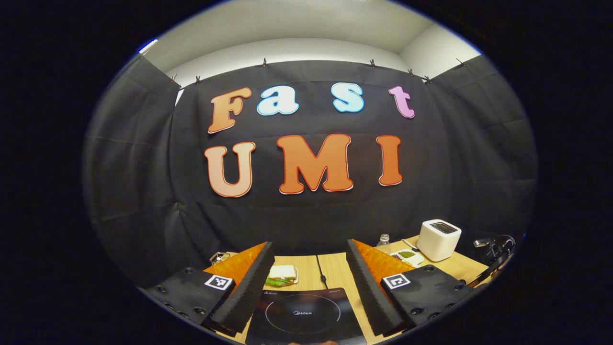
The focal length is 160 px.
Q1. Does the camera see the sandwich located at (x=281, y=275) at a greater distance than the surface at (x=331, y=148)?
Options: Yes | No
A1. No

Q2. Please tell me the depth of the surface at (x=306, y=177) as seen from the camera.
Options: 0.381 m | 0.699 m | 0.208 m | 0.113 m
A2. 0.699 m

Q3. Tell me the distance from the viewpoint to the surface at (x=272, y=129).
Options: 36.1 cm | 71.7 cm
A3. 71.7 cm

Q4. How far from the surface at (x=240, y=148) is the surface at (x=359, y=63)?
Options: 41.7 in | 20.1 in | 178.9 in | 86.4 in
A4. 41.7 in

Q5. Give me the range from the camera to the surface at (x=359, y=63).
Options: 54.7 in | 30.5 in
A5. 30.5 in

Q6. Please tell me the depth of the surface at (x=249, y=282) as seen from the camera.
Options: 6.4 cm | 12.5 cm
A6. 6.4 cm

